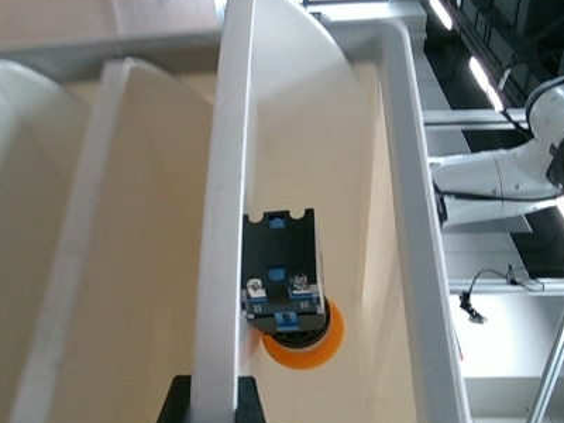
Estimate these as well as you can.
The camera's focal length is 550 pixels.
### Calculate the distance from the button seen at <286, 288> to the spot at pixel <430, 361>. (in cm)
Around 5.1 centimetres

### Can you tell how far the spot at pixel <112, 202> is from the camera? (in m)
Around 0.224 metres

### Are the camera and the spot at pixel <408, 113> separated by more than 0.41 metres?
No

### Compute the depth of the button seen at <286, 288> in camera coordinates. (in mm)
Around 188 millimetres

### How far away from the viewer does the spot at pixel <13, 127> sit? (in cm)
Around 26.8 centimetres

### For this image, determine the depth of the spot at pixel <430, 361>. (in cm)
Around 17.3 centimetres

